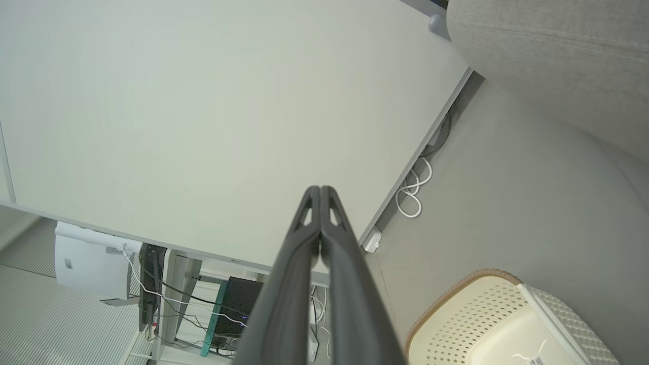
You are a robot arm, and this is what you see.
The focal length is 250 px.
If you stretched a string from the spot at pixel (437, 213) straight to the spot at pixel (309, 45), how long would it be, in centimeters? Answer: Just about 57.1 centimeters.
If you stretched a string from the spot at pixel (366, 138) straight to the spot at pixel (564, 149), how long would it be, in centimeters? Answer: Just about 44.0 centimeters.
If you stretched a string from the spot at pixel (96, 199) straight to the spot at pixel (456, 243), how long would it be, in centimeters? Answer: Just about 107.4 centimeters.
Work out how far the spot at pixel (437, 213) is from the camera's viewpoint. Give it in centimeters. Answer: The depth is 71.3 centimeters.
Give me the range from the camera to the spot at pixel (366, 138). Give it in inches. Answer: 28.9 inches.
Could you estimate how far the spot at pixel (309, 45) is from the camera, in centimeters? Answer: Its depth is about 59.6 centimeters.
